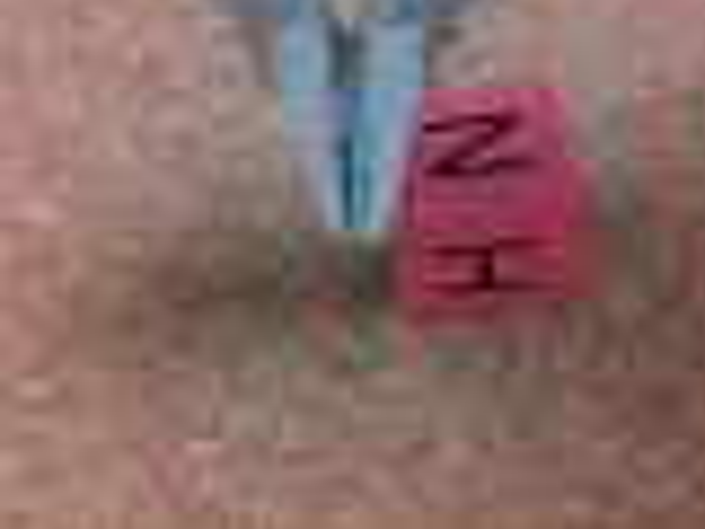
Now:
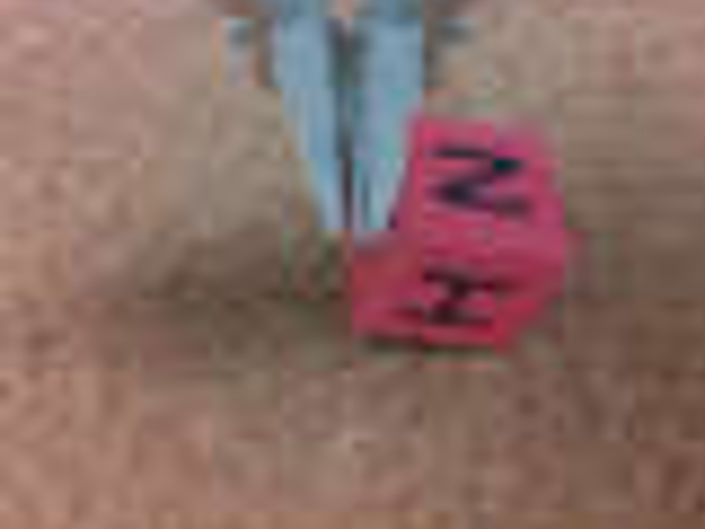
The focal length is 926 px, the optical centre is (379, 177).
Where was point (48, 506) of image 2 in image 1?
[477, 356]
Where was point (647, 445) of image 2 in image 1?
out of view
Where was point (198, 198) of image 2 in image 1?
[572, 85]
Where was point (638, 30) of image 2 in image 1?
out of view
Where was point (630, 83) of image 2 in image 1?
out of view
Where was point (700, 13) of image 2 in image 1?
out of view
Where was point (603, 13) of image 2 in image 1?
out of view
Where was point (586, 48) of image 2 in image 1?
out of view
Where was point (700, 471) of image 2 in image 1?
out of view
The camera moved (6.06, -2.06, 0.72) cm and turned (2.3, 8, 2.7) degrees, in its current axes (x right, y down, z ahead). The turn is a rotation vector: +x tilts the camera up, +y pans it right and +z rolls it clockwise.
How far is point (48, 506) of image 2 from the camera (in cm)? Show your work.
Match in image 1: (477, 356)
Lens distortion: small
Corrected for the turn = (477, 356) rotated by (-2.3, -8, -2.7) degrees = (357, 392)
Disparity in x = 357 - 48 = 309 px
Pixels from centre = 357 - 379 = -22 px
Depth = (focal length · move right - pixels from centre · move ahead) / disparity = (926 · 6.06 - (-22) · 0.72) / 309 = (5611.56 - (-15.84)) / 309 = 5627.4 / 309 = 18.2 cm
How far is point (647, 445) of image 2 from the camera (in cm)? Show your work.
Match in image 1: out of view, so can't triangulate
Estimated depth ≈ 18.9 cm
